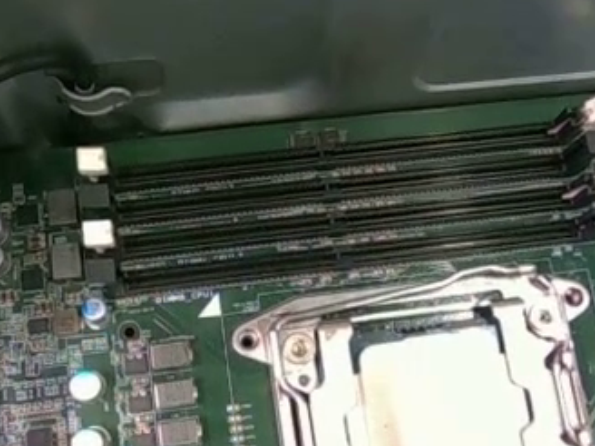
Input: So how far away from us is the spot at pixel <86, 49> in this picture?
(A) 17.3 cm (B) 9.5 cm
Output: A
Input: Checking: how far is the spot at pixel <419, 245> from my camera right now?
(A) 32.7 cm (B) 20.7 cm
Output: B
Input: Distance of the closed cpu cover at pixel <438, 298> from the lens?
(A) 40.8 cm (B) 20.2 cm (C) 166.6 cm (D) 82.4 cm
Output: B
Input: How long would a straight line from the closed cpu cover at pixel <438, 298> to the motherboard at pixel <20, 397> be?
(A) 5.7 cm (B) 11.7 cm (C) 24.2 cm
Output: B
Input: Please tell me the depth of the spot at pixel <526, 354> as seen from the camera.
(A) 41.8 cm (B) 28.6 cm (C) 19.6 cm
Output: C
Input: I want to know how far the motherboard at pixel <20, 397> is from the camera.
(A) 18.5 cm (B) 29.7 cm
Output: A
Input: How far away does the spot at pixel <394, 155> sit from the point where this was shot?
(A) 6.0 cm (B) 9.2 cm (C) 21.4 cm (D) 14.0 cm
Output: C
